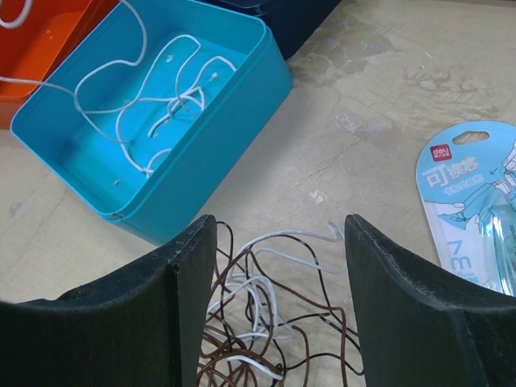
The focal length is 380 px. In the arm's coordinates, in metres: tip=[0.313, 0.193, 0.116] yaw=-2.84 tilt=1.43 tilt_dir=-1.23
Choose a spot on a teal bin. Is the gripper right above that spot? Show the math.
Teal bin: pixel (151, 205)
Going straight down, the gripper lands at: (337, 289)
Error right in the image ≈ -0.113 m
Error up in the image ≈ 0.054 m
Image right, in the arm's axes = (cos(yaw), sin(yaw)) = (cos(-2.84), sin(-2.84)) = (-0.955, -0.297)
Image up, in the arm's axes = (-sin(yaw), cos(yaw)) = (0.297, -0.955)
Move = error right × image right + error up × image up = -0.113 × (-0.955, -0.297) + 0.054 × (0.297, -0.955) = (0.124, -0.018) m
Target = tip + move = (0.313, 0.193) + (0.124, -0.018) = (0.437, 0.175) m
Length of the move = √(0.124² + (-0.018)²) = 0.125 m
Lined up (within 0.02 m)? 0.125 ≥ 0.02, so no
